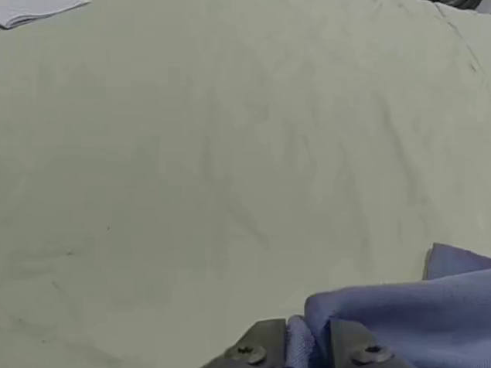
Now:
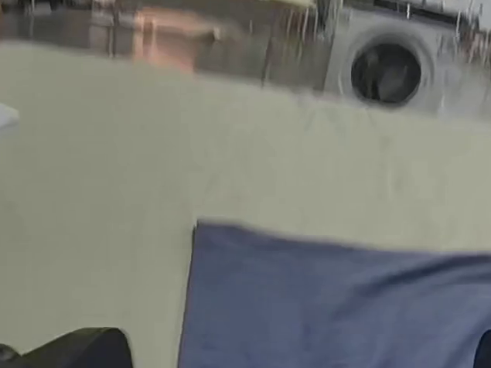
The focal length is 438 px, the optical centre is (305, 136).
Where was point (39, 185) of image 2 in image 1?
[111, 58]
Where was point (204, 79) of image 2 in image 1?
out of view
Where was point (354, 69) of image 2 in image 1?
out of view
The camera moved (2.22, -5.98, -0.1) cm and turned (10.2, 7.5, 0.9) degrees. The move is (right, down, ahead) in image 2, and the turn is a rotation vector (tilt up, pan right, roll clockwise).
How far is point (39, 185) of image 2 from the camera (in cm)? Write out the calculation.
Match in image 1: (111, 58)
Lens distortion: too large to triangulate
Depth by eye ≈ 43.4 cm
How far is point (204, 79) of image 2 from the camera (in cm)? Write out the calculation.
Match in image 1: out of view, so can't triangulate
Depth by eye ≈ 98.6 cm
